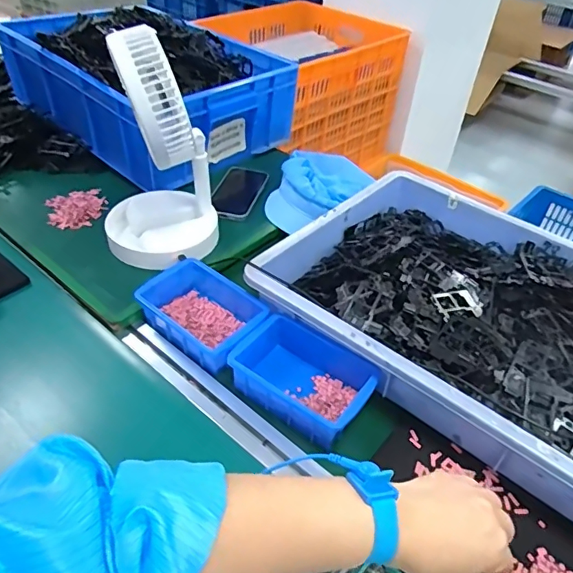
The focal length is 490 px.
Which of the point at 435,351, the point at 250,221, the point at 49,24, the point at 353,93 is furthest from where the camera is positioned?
the point at 353,93

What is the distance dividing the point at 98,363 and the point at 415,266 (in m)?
0.471

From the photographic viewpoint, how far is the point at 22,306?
63.9 centimetres

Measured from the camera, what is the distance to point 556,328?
0.547m

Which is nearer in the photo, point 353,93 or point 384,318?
point 384,318

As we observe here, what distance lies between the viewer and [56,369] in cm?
69.4

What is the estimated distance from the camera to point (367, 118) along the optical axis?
4.742 ft

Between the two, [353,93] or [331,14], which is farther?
[331,14]

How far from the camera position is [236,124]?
83.8cm

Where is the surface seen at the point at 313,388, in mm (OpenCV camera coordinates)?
(31, 117, 558)

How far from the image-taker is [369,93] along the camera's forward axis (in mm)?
1388

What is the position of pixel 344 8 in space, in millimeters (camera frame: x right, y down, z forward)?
(181, -858, 1510)

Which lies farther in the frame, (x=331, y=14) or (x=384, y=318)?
(x=331, y=14)

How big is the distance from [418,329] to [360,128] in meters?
1.025

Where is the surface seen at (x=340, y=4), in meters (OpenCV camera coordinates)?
(0.167, -0.868, 1.505)

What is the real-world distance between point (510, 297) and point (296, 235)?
0.282 meters

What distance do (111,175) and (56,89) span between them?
0.567 ft

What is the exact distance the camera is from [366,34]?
1509mm

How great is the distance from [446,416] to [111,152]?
0.647 metres

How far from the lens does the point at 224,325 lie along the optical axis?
2.019 ft

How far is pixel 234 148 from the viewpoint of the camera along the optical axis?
863mm

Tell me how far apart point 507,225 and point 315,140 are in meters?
0.733

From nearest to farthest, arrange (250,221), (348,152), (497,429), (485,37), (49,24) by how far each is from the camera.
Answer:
(497,429)
(250,221)
(49,24)
(348,152)
(485,37)
